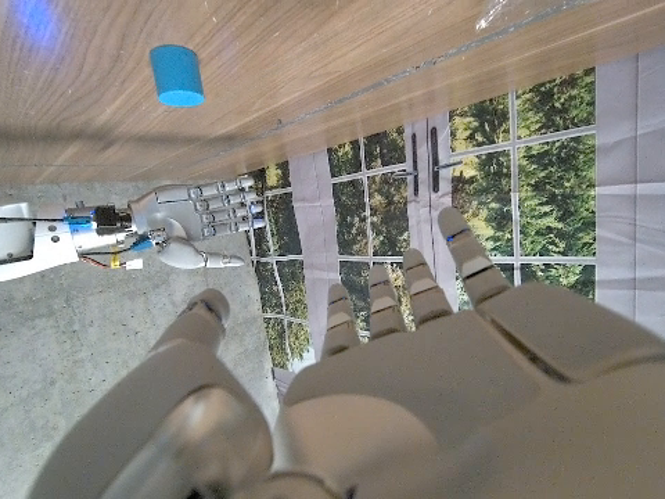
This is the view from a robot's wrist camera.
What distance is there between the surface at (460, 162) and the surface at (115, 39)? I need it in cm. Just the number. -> 56.7
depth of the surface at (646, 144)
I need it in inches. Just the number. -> 17.8
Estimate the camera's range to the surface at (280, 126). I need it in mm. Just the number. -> 570
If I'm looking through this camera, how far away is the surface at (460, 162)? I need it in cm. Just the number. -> 62.1
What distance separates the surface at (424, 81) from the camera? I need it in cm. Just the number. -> 43.9
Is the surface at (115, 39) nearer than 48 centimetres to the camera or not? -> Yes.
